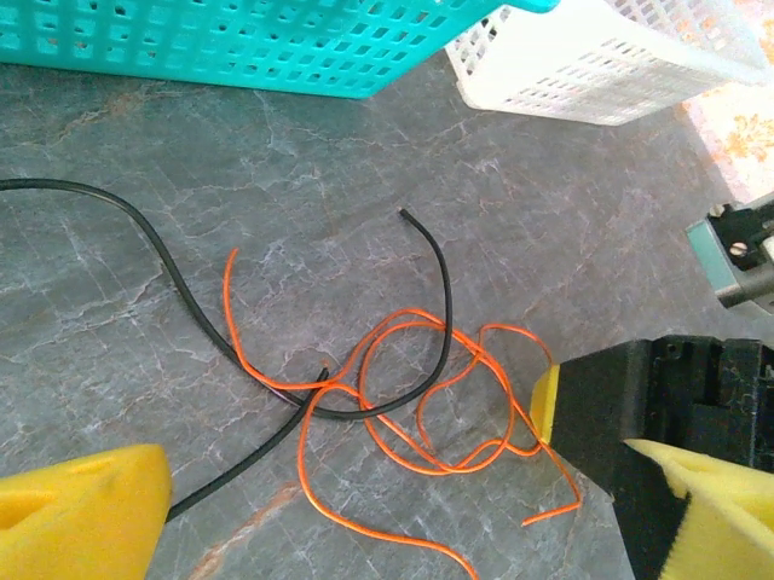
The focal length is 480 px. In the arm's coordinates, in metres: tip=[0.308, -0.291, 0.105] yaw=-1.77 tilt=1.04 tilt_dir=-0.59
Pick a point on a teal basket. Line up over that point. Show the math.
Teal basket: pixel (318, 47)
Spot straight below the gripper: (246, 495)
Error right in the picture ≈ -0.006 m (measured in the arm's xy plane; from this camera angle, the point appears right of the landing spot)
Error up in the picture ≈ 0.172 m
Picture right, in the arm's axes = (cos(yaw), sin(yaw)) = (cos(-1.77), sin(-1.77)) = (-0.198, -0.980)
Picture up, in the arm's axes = (-sin(yaw), cos(yaw)) = (0.980, -0.198)
Move = error right × picture right + error up × picture up = -0.006 × (-0.198, -0.980) + 0.172 × (0.980, -0.198) = (0.170, -0.028) m
Goal = tip + move = (0.308, -0.291) + (0.170, -0.028) = (0.478, -0.319) m
Length of the move = √(0.170² + (-0.028)²) = 0.172 m
Lined up before the move (within 0.02 m)? 0.172 ≥ 0.02, so no
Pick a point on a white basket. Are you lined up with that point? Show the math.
White basket: pixel (593, 61)
Spot straight below the gripper: (246, 495)
Error right in the picture ≈ 0.137 m
Error up in the picture ≈ 0.220 m
Picture right, in the arm's axes = (cos(yaw), sin(yaw)) = (cos(-1.77), sin(-1.77)) = (-0.198, -0.980)
Picture up, in the arm's axes = (-sin(yaw), cos(yaw)) = (0.980, -0.198)
Move = error right × picture right + error up × picture up = 0.137 × (-0.198, -0.980) + 0.220 × (0.980, -0.198) = (0.188, -0.178) m
Goal = tip + move = (0.308, -0.291) + (0.188, -0.178) = (0.496, -0.469) m
Length of the move = √(0.188² + (-0.178)²) = 0.259 m
Lined up (within 0.02 m)? 0.259 ≥ 0.02, so no
